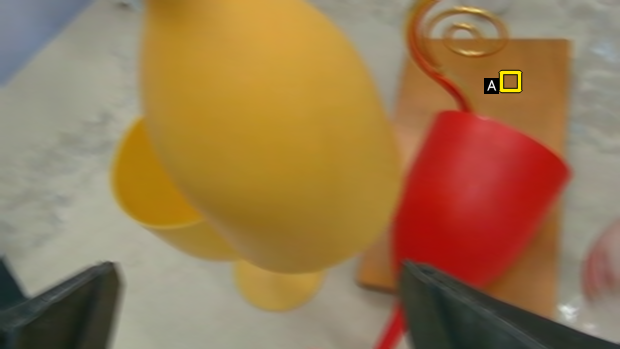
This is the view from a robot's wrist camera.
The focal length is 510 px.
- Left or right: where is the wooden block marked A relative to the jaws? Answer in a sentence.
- To bring the tool in line with the wooden block marked A, nudge it right.
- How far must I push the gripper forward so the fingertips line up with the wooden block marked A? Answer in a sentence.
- Looking down the gripper's axis, the fingertips are behind the wooden block marked A by 22.5 cm.
